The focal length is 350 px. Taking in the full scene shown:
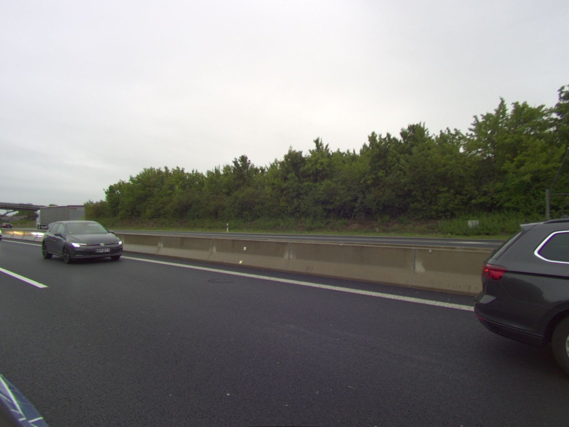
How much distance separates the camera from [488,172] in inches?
1317

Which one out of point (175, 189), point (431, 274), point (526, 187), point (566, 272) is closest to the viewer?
point (566, 272)

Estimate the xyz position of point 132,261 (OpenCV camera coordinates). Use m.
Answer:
(-5.64, 1.71, 13.22)

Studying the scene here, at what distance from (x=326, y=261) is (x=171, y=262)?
6.20 m

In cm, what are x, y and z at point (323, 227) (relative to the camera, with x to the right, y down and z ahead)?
(417, 142, 3813)

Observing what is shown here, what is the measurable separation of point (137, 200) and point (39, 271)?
6039 centimetres

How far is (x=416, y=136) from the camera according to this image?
38.4 meters

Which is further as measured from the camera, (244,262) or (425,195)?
(425,195)

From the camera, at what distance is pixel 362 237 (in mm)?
30353

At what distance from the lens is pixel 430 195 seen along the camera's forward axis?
1286 inches

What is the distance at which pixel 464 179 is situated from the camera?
31.2 meters

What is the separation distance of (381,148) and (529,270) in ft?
124

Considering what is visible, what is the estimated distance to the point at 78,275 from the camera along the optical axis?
9760 millimetres

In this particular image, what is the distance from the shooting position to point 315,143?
44.3 meters

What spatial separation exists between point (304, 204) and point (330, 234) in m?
8.09

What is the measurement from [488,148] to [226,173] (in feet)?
115

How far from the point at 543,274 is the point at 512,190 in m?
30.6

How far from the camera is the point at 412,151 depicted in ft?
126

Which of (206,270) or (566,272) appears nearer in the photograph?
(566,272)

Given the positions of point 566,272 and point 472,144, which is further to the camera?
point 472,144

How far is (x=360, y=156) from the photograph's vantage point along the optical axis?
47240 mm

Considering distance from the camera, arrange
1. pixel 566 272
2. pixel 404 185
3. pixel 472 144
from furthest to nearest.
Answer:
1. pixel 404 185
2. pixel 472 144
3. pixel 566 272

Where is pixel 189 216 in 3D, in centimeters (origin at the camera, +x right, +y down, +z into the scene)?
(-1472, 41, 5488)
